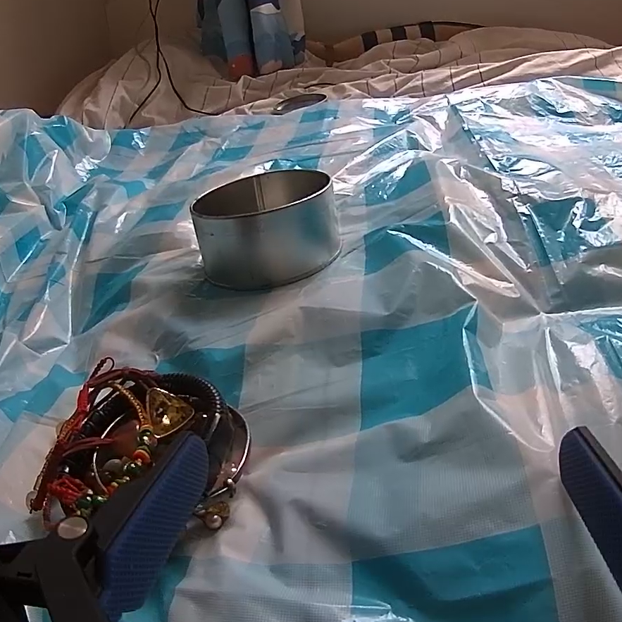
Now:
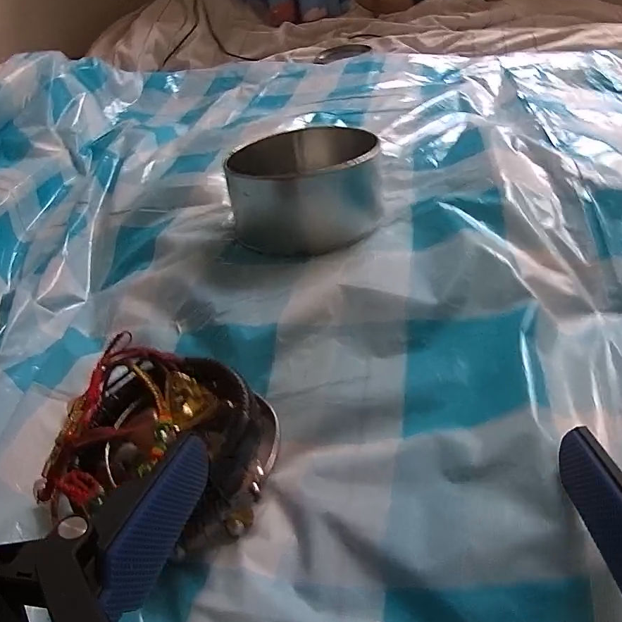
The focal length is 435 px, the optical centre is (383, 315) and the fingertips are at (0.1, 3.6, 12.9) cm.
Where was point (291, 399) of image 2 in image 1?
[259, 409]
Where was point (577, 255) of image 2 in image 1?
[519, 264]
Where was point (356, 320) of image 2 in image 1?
[315, 337]
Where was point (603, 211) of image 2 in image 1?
[541, 222]
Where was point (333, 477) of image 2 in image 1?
[300, 470]
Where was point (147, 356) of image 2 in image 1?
[129, 375]
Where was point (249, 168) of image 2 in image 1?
[213, 210]
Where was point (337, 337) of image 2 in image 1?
[299, 352]
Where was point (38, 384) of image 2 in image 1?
[28, 413]
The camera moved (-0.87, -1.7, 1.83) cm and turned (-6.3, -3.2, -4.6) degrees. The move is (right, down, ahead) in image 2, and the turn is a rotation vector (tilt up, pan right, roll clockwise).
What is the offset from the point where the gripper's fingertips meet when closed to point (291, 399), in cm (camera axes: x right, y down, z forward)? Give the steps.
Match in image 1: (259, 409)
Lens distortion: small
Corrected for the turn = (259, 409) rotated by (6.3, 3.2, 4.6) degrees = (282, 350)
Shift in y = 350 - 399 = -49 px
Pixels from centre = 350 - 315 = 35 px
Depth = (focal length × move down - pixels from centre × move ahead) / shift = (435 × (-1.7) - 35 × 1.83) / (-49) = (-739.5 - 64.05) / (-49) = -803.55 / (-49) = 16.4 cm
Right of the camera = (x - centre x) × depth / focal length = (291 - 383) × 16.4 / 435 = -3.5 cm
Down from the camera = (y - centre y) × depth / focal length = (399 - 315) × 16.4 / 435 = 3.2 cm
Offset = (right, down, depth) - fingertips = (-3.5, 3.2, 16.4) - (0.1, 3.6, 12.9) = (-3.6, -0.4, 3.5) cm
If I closed now, would that point be between the fingertips? no
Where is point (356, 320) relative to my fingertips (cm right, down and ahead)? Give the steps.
Match in image 1: (315, 337)
Lens distortion: small
Corrected for the turn = (315, 337) rotated by (6.3, 3.2, 4.6) degrees = (340, 285)
Shift in y = 285 - 320 = -35 px
Pixels from centre = 285 - 315 = -30 px
Depth = (focal length × move down - pixels from centre × move ahead) / shift = (435 × (-1.7) - (-30) × 1.83) / (-35) = (-739.5 - (-54.9)) / (-35) = -684.6 / (-35) = 19.6 cm
Right of the camera = (x - centre x) × depth / focal length = (356 - 383) × 19.6 / 435 = -1.2 cm
Down from the camera = (y - centre y) × depth / focal length = (320 - 315) × 19.6 / 435 = 0.2 cm
Offset = (right, down, depth) - fingertips = (-1.2, 0.2, 19.6) - (0.1, 3.6, 12.9) = (-1.3, -3.4, 6.7) cm
If I closed now, would that point be between the fingertips? no
